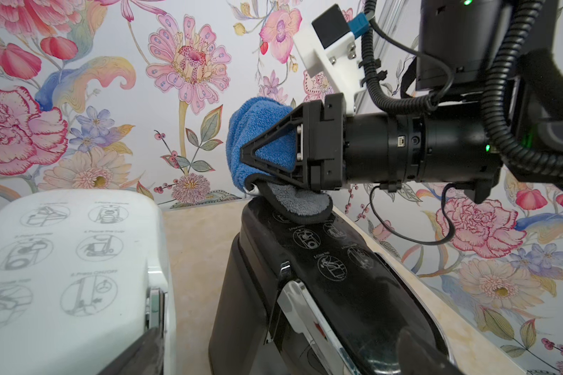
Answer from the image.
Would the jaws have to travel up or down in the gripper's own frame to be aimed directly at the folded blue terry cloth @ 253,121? Up.
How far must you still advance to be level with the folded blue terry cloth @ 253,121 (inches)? 6.7 inches.
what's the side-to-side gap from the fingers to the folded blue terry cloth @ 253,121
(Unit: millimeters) 26 millimeters left.
